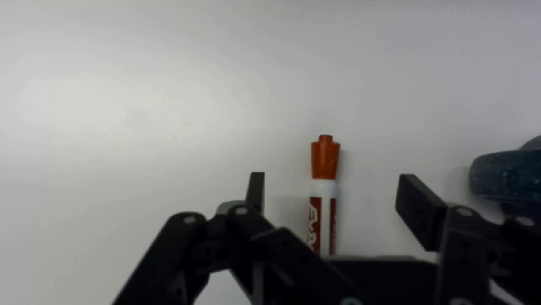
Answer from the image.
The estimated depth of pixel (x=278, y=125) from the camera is 20.9 cm.
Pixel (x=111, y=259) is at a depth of 19.9 cm.
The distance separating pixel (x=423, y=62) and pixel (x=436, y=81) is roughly 1.6 cm.
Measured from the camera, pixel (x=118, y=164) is 20.5 cm away.
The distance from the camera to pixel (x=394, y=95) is 21.2 cm.
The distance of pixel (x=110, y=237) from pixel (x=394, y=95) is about 21.0 cm.
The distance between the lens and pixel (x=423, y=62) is 21.5 cm.
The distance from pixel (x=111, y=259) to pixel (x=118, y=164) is 6.1 cm.
